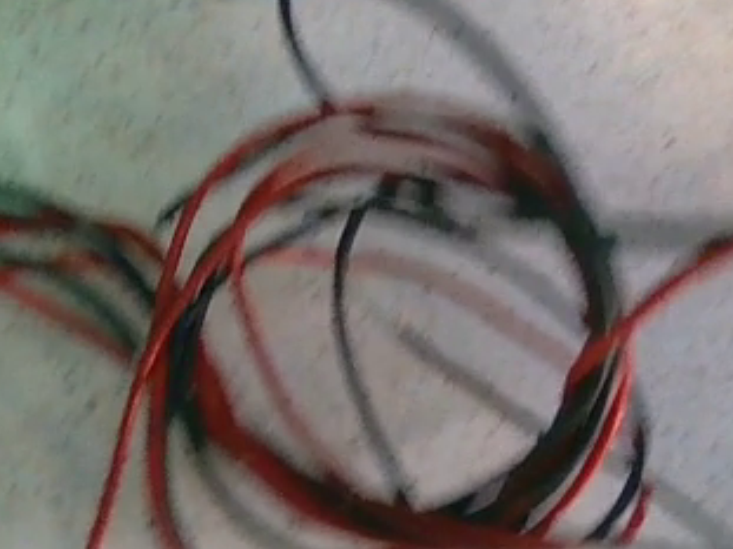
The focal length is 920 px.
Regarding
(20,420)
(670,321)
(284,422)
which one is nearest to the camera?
(20,420)

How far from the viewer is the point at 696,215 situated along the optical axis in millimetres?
368

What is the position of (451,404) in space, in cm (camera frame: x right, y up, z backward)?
(2.7, -4.1, -28.9)

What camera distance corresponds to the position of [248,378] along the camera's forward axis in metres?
0.269

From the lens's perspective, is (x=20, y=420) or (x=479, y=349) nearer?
(x=20, y=420)

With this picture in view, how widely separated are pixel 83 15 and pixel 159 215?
0.241 ft

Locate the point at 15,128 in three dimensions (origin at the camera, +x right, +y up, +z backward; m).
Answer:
(-0.102, 0.043, -0.273)

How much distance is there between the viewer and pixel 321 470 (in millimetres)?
261

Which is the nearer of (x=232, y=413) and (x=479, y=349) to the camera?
(x=232, y=413)

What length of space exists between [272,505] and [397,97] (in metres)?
0.155

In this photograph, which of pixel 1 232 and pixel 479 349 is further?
pixel 479 349

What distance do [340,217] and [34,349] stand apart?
10.3 cm

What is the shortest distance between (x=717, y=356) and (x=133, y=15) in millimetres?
242

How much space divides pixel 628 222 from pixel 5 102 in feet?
0.731

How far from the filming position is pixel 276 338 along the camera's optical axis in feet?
0.908

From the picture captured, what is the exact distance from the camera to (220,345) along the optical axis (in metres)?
0.269

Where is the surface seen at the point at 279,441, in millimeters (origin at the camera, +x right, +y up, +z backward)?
(-24, -47, -264)

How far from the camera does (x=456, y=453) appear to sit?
283 millimetres

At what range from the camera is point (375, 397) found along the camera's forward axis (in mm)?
281

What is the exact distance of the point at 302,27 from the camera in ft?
1.082

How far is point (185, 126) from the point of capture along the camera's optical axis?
29.5cm

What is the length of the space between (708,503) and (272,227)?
0.176m

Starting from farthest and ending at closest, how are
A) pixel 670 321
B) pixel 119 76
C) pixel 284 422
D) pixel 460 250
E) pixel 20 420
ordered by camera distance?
pixel 670 321 → pixel 460 250 → pixel 119 76 → pixel 284 422 → pixel 20 420
